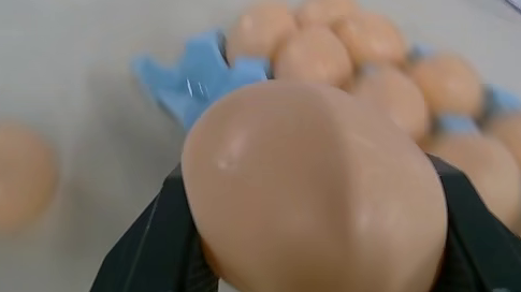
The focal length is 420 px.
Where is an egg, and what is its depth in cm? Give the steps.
Position in the image: (314, 198)
Edge pixels: (186, 189), (447, 215)
Apparent size = sqrt((447 - 186)^2 + (215 - 189)^2) = 262 px
Physical size ≈ 4.3 cm
Distance = focal length * physical size / apparent size = 420 * 4.3 / 262 = 6.9 cm
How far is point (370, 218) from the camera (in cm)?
6.2
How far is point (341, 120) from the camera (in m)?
0.071
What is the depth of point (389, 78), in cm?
18.8
